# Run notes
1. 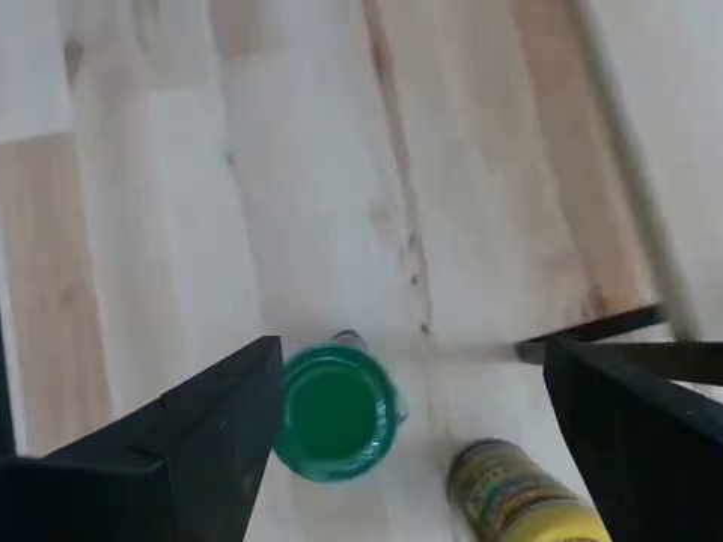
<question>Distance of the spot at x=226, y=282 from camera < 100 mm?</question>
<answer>No</answer>
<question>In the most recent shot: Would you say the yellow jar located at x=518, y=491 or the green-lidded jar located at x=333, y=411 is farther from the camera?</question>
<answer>The yellow jar is deeper.</answer>
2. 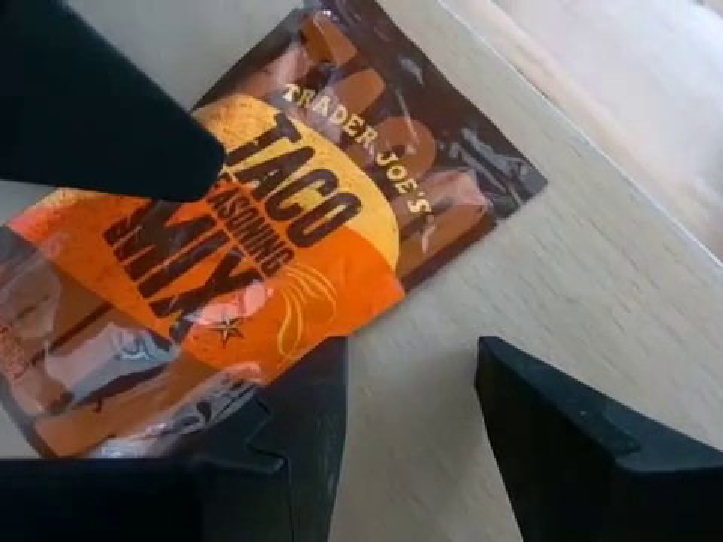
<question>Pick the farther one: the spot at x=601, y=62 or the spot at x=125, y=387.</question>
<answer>The spot at x=601, y=62 lies farther out.</answer>
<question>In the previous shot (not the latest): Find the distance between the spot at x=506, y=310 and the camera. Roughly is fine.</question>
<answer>About 268 mm from the camera.</answer>
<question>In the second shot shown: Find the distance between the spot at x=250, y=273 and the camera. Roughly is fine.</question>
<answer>It's about 109 mm away.</answer>
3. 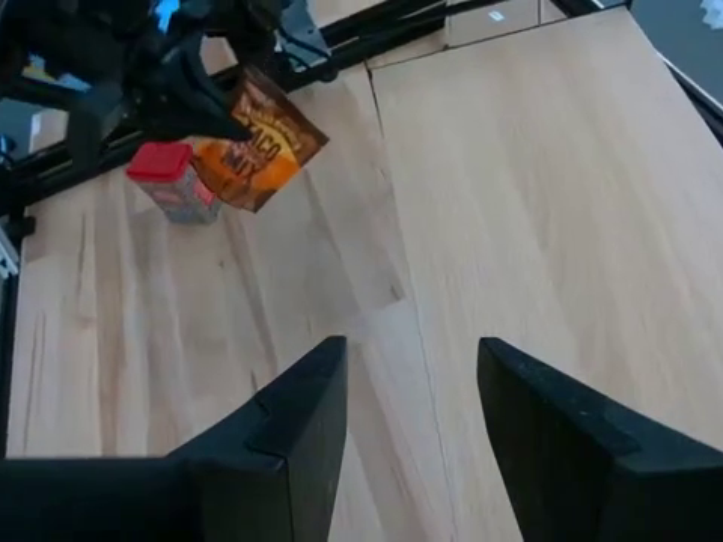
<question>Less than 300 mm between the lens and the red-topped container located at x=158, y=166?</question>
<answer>No</answer>
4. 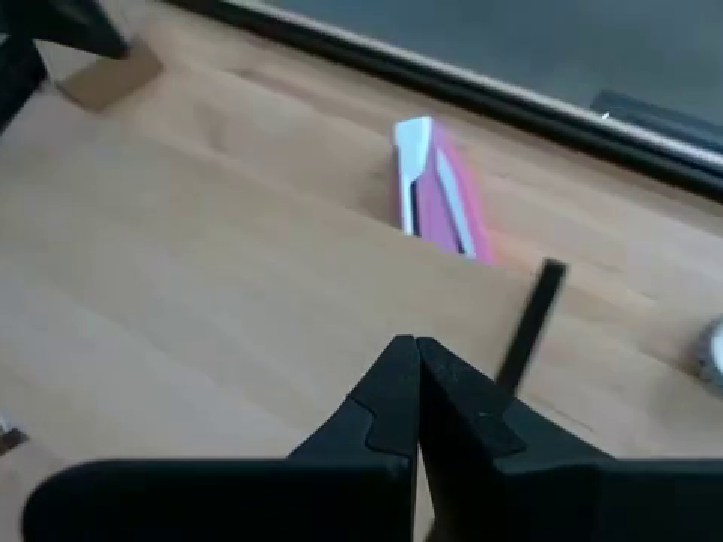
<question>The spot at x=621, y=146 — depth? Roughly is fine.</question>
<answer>Its depth is about 405 mm.</answer>
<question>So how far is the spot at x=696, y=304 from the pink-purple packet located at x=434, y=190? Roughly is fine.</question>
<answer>roughly 221 mm</answer>
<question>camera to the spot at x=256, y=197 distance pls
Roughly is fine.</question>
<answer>I'd estimate 303 mm.</answer>
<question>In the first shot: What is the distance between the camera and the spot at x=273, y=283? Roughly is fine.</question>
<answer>270 mm.</answer>
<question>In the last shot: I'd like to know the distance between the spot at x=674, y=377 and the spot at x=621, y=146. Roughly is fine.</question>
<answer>~191 mm</answer>
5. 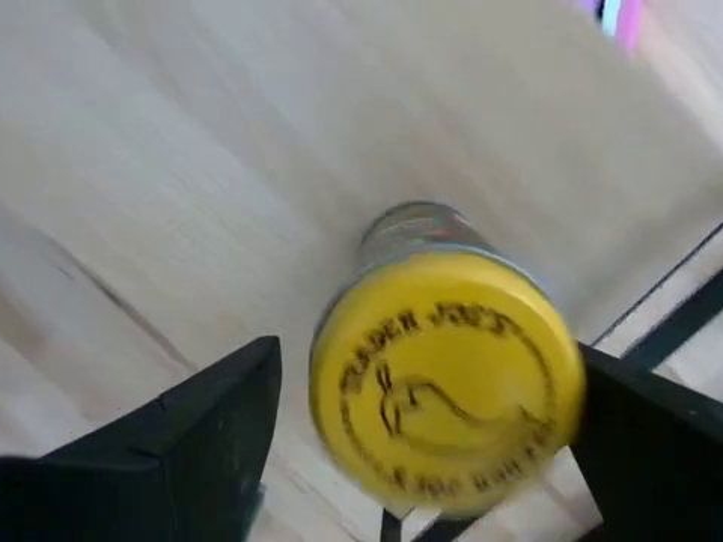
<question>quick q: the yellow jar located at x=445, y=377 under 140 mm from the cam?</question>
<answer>Yes</answer>
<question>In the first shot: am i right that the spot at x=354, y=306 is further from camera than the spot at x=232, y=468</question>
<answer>Yes</answer>
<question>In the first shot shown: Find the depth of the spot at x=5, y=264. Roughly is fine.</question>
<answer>271 mm.</answer>
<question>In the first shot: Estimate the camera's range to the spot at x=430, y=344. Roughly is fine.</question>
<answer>It's roughly 266 mm from the lens.</answer>
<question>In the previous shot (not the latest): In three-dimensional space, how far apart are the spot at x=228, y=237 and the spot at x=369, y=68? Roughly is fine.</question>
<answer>About 291 mm, straight-line.</answer>
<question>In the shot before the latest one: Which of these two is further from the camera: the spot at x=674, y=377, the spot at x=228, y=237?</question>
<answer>It would be the spot at x=674, y=377.</answer>
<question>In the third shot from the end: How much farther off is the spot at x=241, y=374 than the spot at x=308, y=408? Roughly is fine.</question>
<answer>Around 375 mm deeper.</answer>
